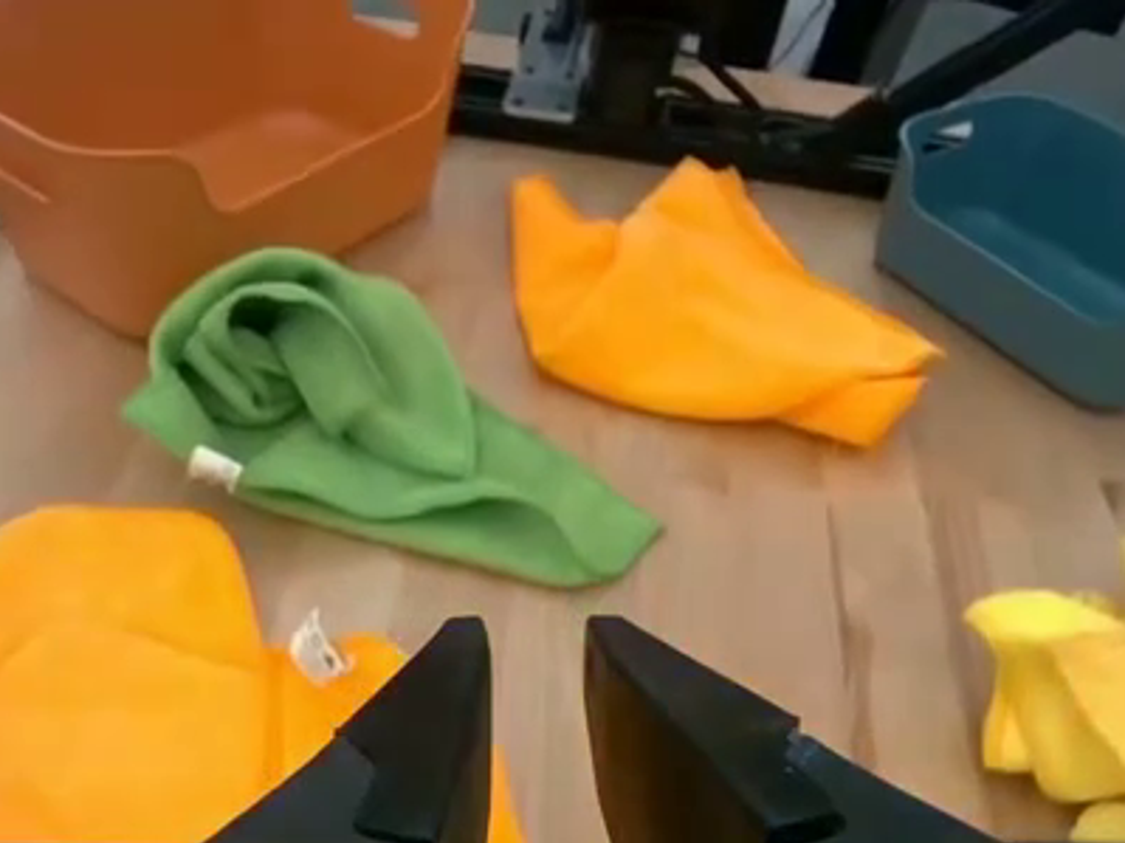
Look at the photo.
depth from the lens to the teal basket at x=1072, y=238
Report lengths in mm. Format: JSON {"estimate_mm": 570}
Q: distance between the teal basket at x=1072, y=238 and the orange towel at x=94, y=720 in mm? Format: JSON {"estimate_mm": 625}
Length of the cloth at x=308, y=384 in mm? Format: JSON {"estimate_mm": 228}
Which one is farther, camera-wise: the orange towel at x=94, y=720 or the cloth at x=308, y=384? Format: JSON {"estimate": "cloth"}
